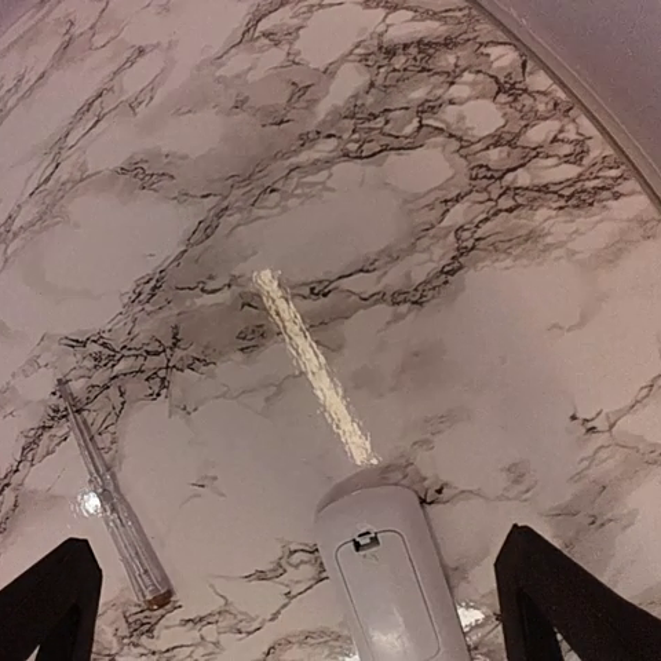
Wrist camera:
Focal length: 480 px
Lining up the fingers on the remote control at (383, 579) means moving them 34 millimetres right and 73 millimetres down.
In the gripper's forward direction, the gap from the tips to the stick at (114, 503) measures 98 millimetres.
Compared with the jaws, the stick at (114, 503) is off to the left.
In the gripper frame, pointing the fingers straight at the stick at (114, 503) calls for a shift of 92 millimetres left and 93 millimetres down.
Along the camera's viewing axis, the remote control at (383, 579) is 164 millimetres out.
